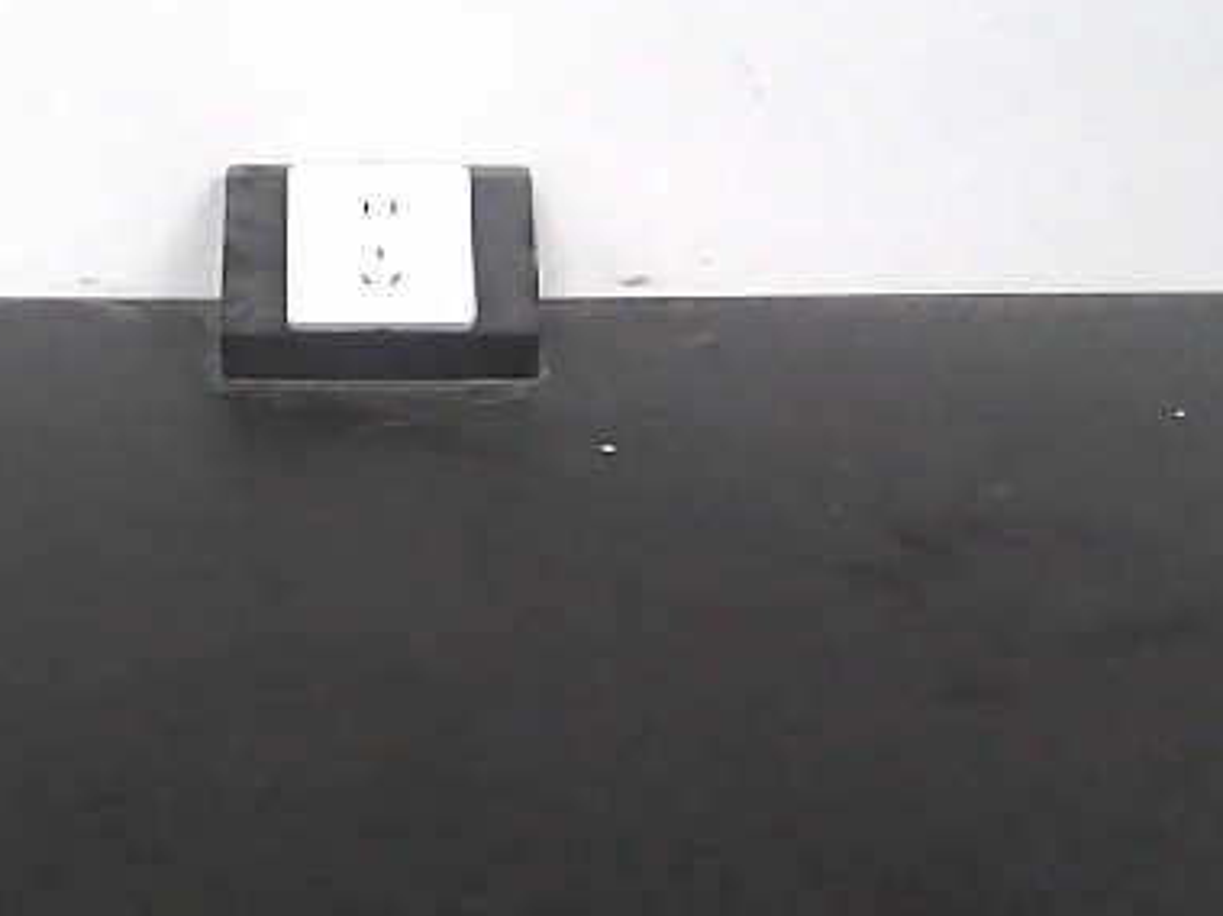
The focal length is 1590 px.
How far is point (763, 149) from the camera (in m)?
0.77
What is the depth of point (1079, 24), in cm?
73.4
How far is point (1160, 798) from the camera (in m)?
0.51
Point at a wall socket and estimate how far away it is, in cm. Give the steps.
Position in the image: (379, 233)
Opposite edges: (288, 248), (472, 248)
Size in pixels = 472 - 288 = 184 px
Physical size ≈ 8.5 cm
Distance = focal length · physical size / size in pixels = 1590 · 8.5 / 184 = 73.5 cm
